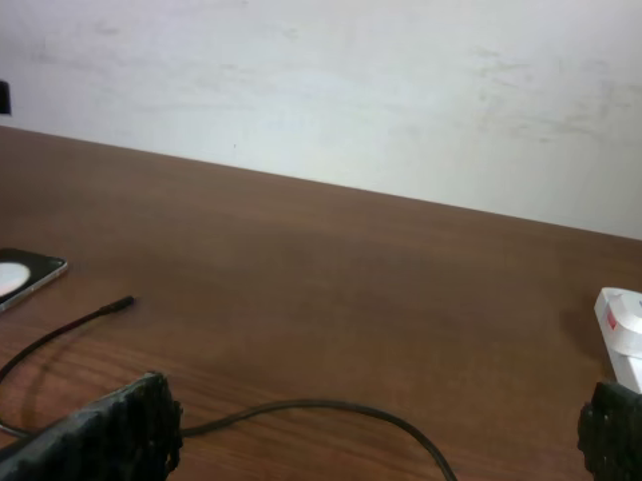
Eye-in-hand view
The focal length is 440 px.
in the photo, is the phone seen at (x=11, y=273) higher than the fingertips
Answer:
Yes.
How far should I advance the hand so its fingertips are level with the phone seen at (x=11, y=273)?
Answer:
The phone seen at (x=11, y=273) is 25.5cm ahead.
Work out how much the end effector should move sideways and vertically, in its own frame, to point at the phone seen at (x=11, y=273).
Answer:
It's 32.7cm to the left and 11.2cm down.
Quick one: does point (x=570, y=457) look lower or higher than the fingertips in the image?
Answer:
In the image, point (x=570, y=457) appears lower than the fingertips.
